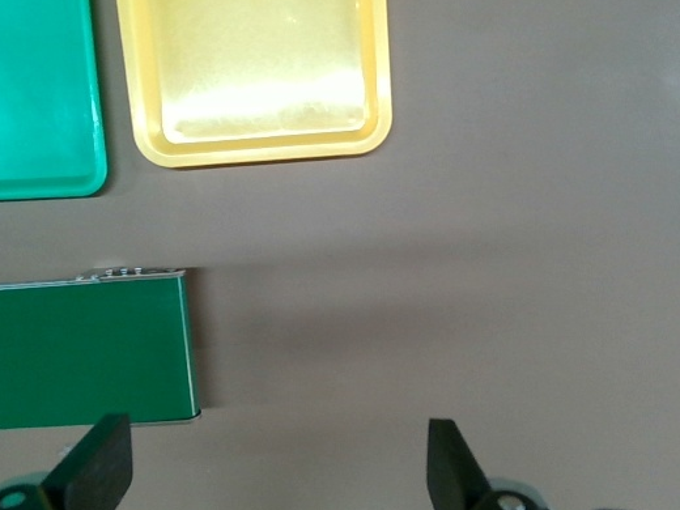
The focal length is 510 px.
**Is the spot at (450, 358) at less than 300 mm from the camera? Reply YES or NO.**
NO

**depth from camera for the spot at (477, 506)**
About 108 mm from the camera.

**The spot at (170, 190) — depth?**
It's roughly 542 mm from the lens.

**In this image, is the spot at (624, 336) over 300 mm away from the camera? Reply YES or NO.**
YES

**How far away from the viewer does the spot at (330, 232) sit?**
It's about 558 mm away.

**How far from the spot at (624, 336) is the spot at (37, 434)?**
696 mm or so.

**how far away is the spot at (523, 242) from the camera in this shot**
I'd estimate 571 mm.

